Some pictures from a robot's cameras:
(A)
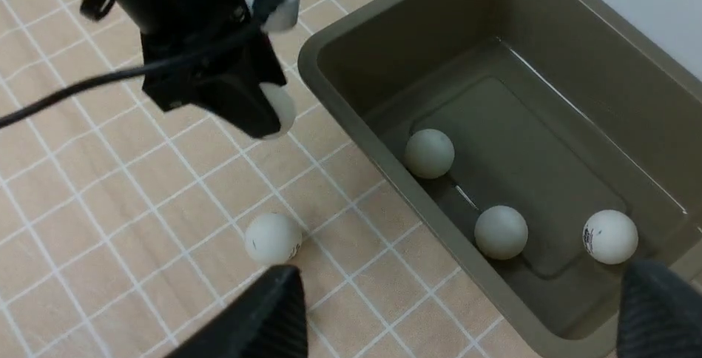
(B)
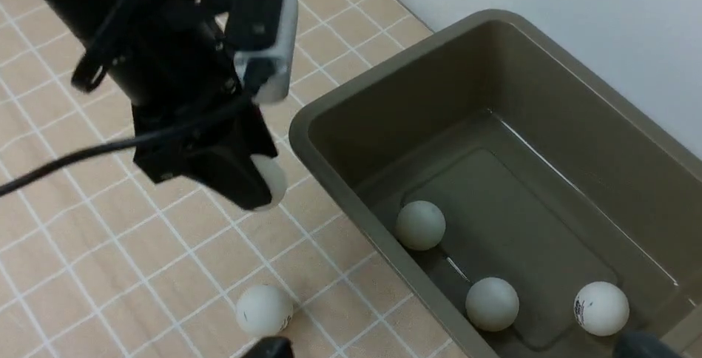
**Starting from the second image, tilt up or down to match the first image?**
down

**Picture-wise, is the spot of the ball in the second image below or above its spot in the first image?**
below

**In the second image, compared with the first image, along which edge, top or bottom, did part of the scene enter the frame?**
top

